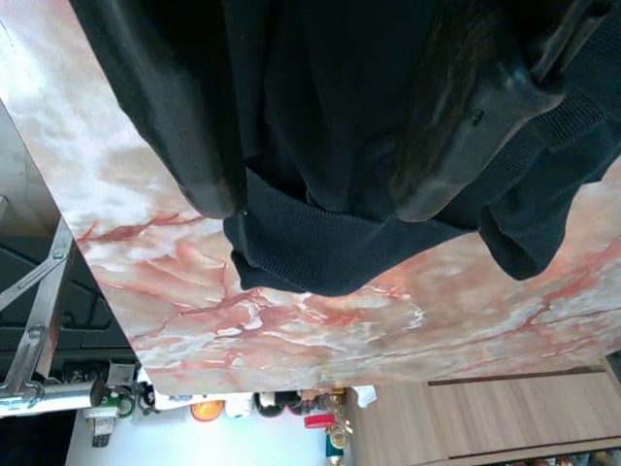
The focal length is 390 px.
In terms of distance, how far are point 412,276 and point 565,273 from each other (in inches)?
7.13

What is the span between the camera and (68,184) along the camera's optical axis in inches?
8.52

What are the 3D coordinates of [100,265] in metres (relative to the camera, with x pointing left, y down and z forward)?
(0.151, 0.027, 0.283)

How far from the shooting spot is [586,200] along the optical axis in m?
0.29

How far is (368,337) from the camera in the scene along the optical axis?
50.6 centimetres

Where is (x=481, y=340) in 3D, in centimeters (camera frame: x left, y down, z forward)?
(-25.4, 16.8, 58.6)

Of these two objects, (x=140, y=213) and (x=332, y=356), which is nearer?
(x=140, y=213)

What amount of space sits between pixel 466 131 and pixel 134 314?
1.201 ft

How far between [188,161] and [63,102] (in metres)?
0.14

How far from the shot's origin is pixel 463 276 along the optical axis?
385 millimetres

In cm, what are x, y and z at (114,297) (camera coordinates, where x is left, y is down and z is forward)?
(16.3, 5.8, 32.6)

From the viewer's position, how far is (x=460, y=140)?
65 mm

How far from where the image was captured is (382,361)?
611 mm

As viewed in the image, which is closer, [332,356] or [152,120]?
[152,120]

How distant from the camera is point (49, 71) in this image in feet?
0.53

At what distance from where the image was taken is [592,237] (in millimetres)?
352

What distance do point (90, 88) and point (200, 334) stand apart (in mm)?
315

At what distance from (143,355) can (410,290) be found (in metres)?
0.32

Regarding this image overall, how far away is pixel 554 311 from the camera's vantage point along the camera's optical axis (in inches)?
20.41

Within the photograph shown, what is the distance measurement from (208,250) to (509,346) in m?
0.55

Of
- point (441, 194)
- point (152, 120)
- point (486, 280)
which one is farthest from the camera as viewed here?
point (486, 280)

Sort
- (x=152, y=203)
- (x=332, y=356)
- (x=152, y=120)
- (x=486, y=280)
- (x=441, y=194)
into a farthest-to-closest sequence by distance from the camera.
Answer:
1. (x=332, y=356)
2. (x=486, y=280)
3. (x=152, y=203)
4. (x=441, y=194)
5. (x=152, y=120)

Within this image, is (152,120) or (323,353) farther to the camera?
(323,353)
